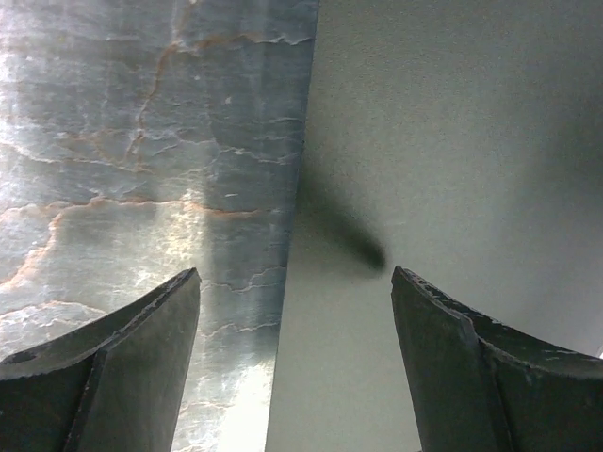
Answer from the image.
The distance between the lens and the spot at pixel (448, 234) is two hundred one millimetres.
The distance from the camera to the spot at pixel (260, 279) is two hundred nine millimetres.
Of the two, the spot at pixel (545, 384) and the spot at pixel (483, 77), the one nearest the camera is the spot at pixel (545, 384).
